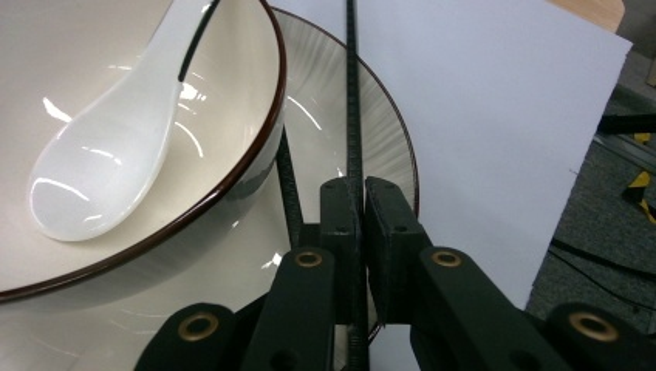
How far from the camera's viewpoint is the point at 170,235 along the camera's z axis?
65mm

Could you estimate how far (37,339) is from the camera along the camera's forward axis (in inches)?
4.29

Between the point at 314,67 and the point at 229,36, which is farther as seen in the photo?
the point at 314,67

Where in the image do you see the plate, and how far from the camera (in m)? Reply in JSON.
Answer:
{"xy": [333, 116], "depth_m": 0.153}

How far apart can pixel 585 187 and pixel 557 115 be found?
3.046 ft

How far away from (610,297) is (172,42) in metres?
1.026

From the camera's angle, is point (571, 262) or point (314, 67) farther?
point (571, 262)

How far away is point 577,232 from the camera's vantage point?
0.845 meters

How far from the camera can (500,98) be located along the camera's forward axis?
181mm

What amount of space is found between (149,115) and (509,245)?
14.9 cm

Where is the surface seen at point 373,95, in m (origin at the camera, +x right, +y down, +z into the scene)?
(0.019, -0.037, 0.138)

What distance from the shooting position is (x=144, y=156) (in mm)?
108

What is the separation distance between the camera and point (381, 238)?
7.9cm

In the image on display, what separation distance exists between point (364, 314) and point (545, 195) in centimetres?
12.2

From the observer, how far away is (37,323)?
0.111 metres

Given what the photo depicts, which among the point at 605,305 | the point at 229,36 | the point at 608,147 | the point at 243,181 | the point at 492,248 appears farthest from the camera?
the point at 608,147

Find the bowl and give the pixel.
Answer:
(76, 47)

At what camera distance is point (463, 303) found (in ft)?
0.186

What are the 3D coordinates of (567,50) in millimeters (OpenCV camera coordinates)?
(145, -82, 203)
